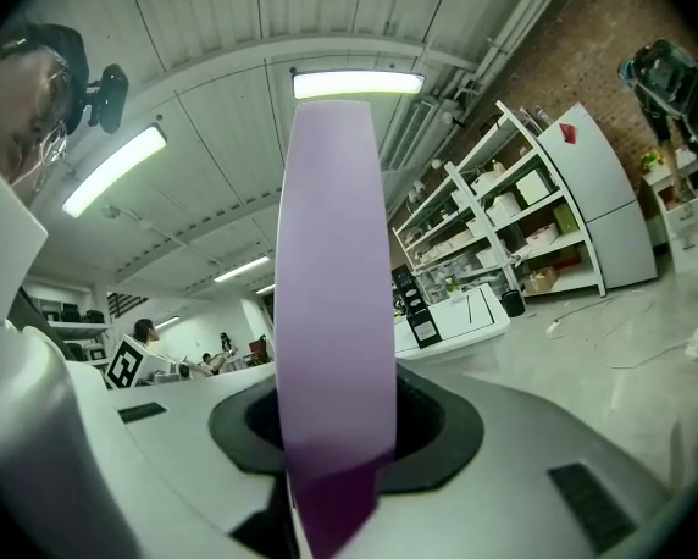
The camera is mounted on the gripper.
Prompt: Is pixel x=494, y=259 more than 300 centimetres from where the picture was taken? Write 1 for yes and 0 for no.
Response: 0

